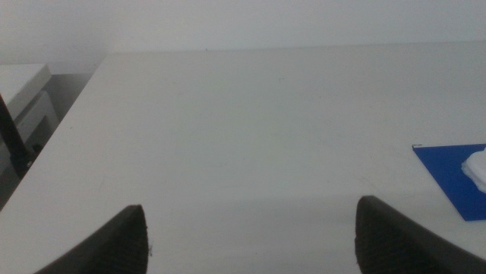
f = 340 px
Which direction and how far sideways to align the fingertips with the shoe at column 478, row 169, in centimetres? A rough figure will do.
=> 21 centimeters to the right
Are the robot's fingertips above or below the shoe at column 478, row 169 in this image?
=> Below
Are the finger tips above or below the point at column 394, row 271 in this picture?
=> Above
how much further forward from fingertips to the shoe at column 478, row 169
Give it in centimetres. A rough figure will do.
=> Around 18 centimeters
